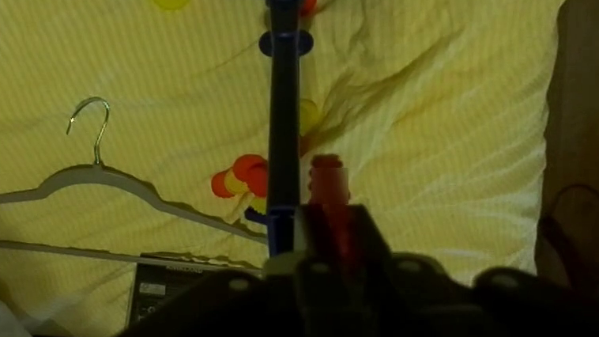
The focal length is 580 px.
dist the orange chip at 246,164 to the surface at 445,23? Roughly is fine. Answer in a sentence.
I'd say 229mm.
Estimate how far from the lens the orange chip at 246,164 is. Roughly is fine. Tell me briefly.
Maybe 569mm.
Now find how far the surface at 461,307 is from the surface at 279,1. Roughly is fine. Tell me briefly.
337mm
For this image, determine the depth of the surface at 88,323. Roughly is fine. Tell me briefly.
734mm.
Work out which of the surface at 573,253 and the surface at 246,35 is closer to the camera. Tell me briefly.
The surface at 246,35.
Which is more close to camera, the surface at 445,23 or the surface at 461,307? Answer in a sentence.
It looks like the surface at 461,307 is nearer.
